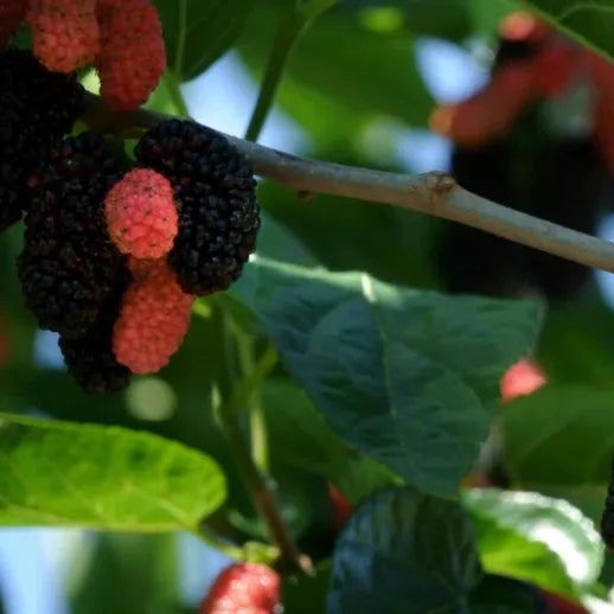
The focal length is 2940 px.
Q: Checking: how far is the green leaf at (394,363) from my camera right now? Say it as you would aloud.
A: three hundred ninety-three millimetres
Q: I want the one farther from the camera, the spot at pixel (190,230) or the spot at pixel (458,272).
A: the spot at pixel (458,272)
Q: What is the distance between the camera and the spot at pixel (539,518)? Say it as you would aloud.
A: four hundred thirty-three millimetres
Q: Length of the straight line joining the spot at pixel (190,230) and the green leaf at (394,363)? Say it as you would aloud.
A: sixty-one millimetres
